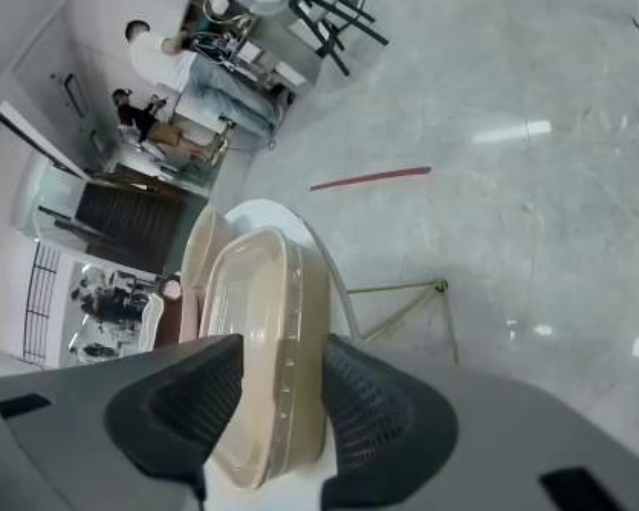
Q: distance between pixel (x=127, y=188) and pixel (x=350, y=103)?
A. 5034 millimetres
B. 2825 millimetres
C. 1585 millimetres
A
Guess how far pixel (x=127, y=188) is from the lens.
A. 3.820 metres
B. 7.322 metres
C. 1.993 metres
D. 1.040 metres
A
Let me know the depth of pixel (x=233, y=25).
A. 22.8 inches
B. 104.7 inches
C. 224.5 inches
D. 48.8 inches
D
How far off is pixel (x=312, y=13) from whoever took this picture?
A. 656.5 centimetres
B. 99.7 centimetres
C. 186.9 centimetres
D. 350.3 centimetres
B
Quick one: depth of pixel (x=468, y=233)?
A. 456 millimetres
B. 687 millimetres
B
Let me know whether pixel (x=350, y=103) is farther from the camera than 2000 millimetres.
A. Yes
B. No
B
